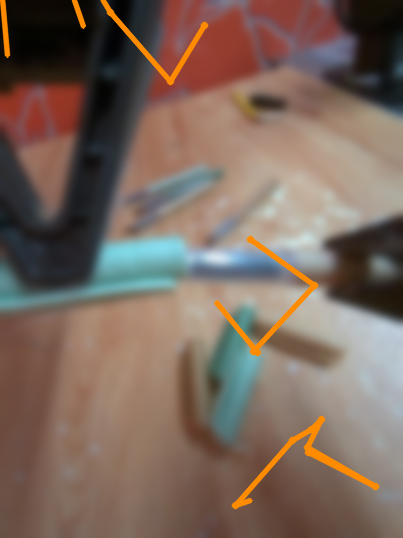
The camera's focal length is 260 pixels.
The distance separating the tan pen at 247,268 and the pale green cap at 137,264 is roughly 2.8 centimeters.
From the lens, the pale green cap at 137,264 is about 7.0 centimeters away.
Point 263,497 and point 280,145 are 38.4 centimeters apart.
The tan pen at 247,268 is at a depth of 7.5 centimeters.
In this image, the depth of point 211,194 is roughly 33.3 centimeters.
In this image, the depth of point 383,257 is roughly 8.2 centimeters.
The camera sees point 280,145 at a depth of 37.7 centimeters.
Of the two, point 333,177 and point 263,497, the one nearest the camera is point 263,497.
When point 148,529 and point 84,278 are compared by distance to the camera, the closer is point 84,278.
